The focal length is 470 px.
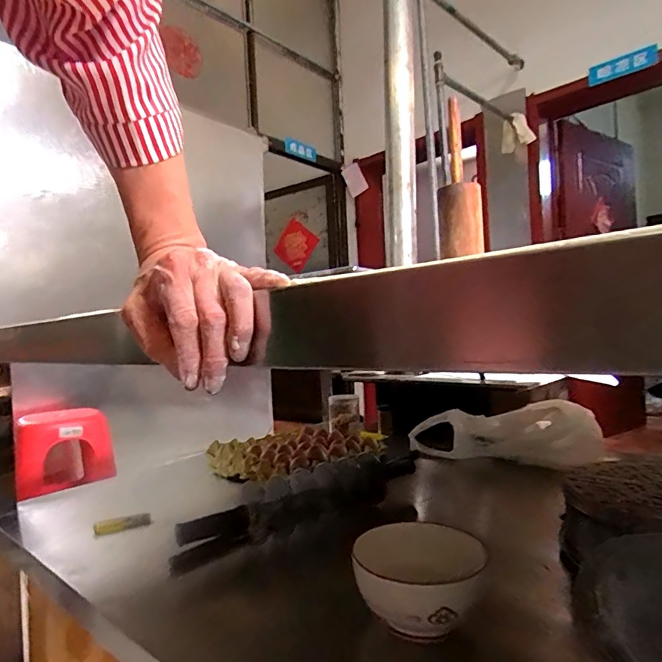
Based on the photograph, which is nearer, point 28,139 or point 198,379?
point 198,379

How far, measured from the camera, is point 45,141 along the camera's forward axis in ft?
7.80

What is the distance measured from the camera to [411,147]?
5.427 ft

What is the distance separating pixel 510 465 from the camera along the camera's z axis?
1036 mm

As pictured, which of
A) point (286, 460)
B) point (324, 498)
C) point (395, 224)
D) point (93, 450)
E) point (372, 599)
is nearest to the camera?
point (372, 599)

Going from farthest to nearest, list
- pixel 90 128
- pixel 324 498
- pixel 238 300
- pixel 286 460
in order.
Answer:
pixel 286 460, pixel 324 498, pixel 90 128, pixel 238 300

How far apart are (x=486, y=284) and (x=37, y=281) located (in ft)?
7.53

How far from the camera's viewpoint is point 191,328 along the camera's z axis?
0.29 metres

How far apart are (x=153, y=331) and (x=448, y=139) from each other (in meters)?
2.18

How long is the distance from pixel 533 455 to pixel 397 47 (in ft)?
4.72

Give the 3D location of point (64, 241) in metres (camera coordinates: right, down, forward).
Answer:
(-1.351, -0.456, 2.371)

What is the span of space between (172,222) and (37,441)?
1.79 meters

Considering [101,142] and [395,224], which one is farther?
[395,224]

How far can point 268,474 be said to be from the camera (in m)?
0.92

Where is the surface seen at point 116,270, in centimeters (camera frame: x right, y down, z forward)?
(-115.5, -32.5, 251.0)

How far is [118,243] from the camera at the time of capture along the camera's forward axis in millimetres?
2543

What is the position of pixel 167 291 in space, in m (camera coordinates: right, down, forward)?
(-0.105, -0.025, 0.301)

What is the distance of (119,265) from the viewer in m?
2.52

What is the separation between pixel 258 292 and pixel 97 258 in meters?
2.49

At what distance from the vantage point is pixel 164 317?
32.0cm

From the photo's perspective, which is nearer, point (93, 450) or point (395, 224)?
point (395, 224)

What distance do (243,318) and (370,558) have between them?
31.0 centimetres

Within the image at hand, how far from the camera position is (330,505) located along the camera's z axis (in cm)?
80.9
